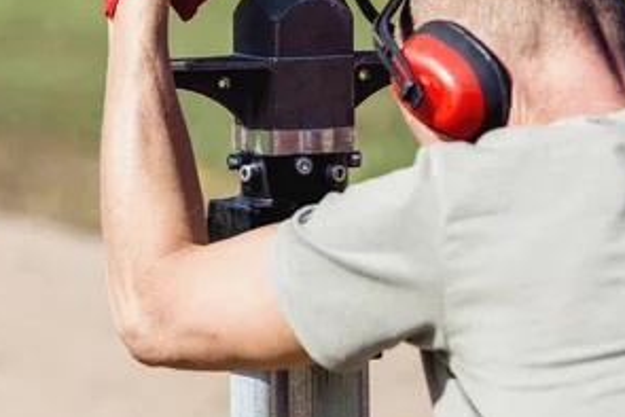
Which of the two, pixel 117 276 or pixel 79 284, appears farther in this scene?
pixel 79 284

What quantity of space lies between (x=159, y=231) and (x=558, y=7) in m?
0.61

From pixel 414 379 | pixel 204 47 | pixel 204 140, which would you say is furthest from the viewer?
pixel 204 47

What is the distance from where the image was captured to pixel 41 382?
12.5 m

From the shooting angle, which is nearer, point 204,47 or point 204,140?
point 204,140

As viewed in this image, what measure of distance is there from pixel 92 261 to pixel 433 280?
11.2 metres

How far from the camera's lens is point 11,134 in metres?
20.5

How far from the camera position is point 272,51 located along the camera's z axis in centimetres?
500

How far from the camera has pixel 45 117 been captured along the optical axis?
2145 cm

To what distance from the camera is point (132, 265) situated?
4495mm

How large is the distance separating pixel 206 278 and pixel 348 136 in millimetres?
838

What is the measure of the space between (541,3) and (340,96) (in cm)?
97

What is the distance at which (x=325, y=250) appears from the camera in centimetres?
406

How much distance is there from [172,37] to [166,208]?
21164 mm

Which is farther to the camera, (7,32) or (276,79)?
(7,32)

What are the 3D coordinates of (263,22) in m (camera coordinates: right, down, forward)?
(-0.06, -0.24, 5.01)

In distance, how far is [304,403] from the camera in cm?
498

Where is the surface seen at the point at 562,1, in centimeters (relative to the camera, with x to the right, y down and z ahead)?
(26, -22, 415)

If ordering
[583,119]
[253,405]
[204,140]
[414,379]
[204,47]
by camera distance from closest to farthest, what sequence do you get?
[583,119], [253,405], [414,379], [204,140], [204,47]

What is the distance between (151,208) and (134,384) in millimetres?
8012

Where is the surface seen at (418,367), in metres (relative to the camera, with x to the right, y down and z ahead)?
(0.34, 0.50, 12.64)

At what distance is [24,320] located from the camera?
541 inches

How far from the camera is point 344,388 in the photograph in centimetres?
499
